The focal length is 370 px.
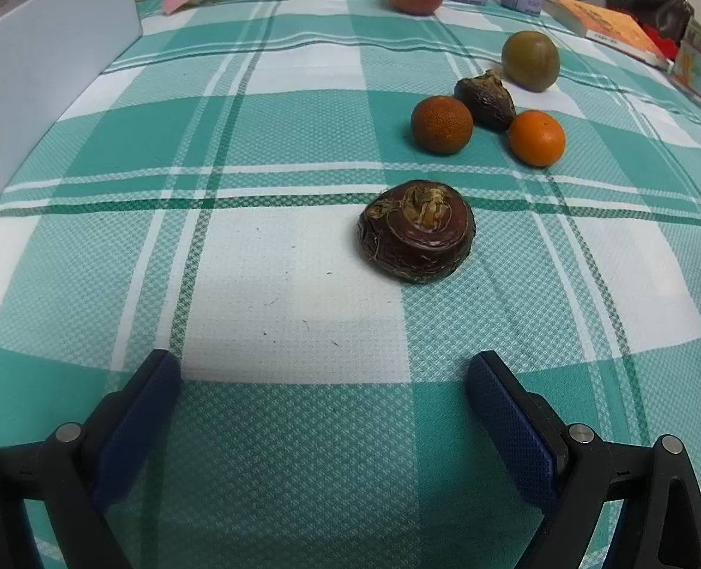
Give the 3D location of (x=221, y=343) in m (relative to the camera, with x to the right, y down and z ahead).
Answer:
(-0.043, 0.020, 0.118)

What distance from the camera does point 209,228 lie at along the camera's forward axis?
14.4cm

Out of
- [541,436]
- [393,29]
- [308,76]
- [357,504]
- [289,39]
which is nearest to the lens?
[541,436]

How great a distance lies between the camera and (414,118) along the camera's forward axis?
0.552 feet

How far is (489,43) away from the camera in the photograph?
0.281 meters

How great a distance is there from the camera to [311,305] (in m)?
0.128

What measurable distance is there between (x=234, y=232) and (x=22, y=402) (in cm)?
11.4

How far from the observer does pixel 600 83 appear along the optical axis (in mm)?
265

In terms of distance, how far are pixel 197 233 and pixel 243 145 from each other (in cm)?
6.0

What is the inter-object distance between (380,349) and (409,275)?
27mm

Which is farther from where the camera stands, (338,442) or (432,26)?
(432,26)

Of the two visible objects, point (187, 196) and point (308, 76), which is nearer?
point (187, 196)

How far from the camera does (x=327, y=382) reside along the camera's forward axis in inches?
4.45

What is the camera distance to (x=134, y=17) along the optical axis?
0.257m

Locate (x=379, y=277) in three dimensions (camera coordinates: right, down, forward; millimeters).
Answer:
(11, -3, 135)

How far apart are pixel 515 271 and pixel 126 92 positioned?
0.276 metres

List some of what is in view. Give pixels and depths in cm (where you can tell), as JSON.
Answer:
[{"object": "dull orange fruit", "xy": [442, 124], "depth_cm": 16.0}, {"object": "green-brown round fruit", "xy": [530, 60], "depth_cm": 21.0}, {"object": "dark brown water chestnut", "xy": [416, 231]}]

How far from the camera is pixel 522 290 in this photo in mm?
134
